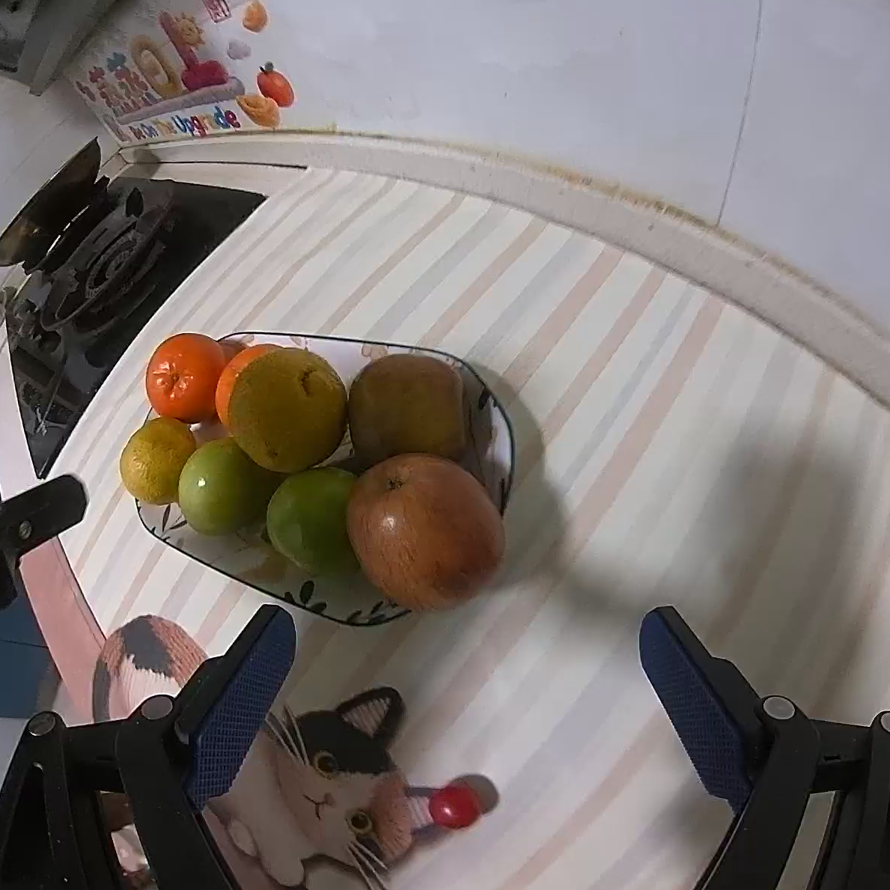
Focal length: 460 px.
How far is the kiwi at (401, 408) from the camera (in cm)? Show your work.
Physical size ≈ 5.5 cm
Opposite edges: (347, 412), (465, 404)
Size in the image = √((465 − 347)² + (412 − 404)²) = 118 px
Distance from the camera = focal length × physical size ÷ size in the image = 460 × 5.5 ÷ 118 = 21.4 cm
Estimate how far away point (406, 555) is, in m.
0.169
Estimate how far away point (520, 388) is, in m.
0.269
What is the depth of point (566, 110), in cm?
22.0
